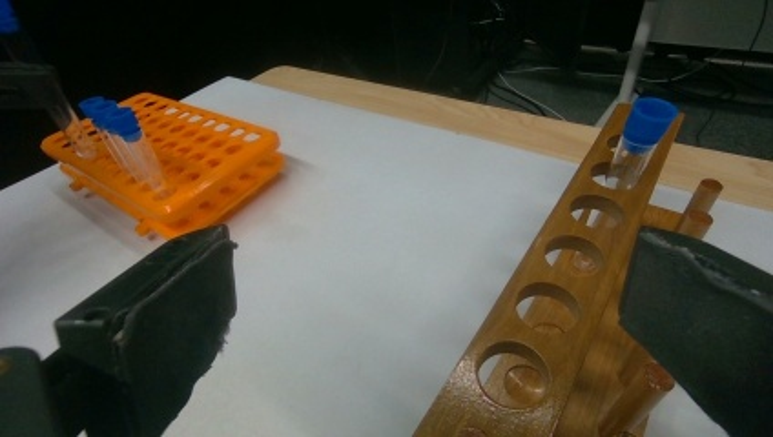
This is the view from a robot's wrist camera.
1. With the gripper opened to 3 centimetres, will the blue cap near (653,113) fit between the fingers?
Yes
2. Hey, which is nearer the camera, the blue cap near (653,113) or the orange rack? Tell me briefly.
The blue cap is closest.
